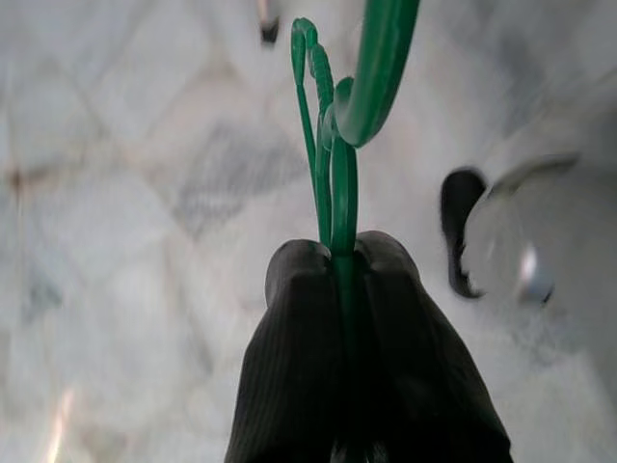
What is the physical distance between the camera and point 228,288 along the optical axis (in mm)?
678

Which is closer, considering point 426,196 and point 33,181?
point 426,196

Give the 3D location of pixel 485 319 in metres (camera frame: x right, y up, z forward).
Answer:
(0.266, -0.136, 0.594)

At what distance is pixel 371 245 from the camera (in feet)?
0.280

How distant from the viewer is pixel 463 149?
1.904ft

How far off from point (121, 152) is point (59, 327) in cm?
37.9

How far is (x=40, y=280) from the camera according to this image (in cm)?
78.4

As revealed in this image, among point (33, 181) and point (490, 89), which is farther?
point (33, 181)

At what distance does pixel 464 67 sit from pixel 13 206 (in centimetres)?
88.8

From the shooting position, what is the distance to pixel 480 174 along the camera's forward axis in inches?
22.73

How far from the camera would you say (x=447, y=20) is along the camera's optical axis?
0.571 metres

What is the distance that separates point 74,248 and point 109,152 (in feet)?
0.660

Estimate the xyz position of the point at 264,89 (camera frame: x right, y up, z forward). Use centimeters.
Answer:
(-7.7, 23.3, 63.7)

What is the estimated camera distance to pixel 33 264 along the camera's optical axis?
78.7 cm

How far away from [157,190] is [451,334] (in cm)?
71.0

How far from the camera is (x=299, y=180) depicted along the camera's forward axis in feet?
2.089

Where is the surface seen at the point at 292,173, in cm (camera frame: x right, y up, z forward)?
(-3.2, 9.5, 63.8)

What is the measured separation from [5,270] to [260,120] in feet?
2.082

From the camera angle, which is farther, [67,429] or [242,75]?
[67,429]

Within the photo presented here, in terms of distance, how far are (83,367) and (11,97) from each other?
57.2 centimetres

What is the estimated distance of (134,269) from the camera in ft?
2.347
